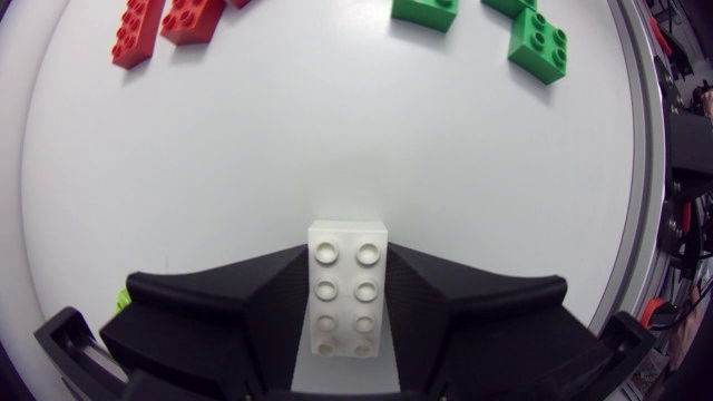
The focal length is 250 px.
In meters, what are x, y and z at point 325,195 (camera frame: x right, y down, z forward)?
(-0.009, 0.006, 0.115)

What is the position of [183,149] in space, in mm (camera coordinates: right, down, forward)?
(-91, -18, 121)

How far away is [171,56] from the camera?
0.121 metres

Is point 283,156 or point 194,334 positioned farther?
point 283,156

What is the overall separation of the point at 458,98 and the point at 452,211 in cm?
5.4

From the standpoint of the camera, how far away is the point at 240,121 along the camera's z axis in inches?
4.63

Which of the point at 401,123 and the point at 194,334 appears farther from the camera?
the point at 401,123

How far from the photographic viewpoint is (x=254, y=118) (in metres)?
0.117

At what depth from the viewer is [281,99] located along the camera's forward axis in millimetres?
116

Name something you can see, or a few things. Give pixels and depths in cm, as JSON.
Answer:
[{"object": "white brick", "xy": [347, 289], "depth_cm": 9.9}]

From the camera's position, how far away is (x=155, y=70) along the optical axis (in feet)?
0.401

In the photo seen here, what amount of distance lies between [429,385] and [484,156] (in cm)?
10.1

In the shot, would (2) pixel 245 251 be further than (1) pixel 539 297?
Yes

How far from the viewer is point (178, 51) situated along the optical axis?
0.120 m

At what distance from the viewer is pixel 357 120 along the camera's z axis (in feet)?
0.372

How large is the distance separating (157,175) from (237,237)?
0.067 m

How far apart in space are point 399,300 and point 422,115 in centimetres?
8.0

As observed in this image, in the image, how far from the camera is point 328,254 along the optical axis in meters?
0.098
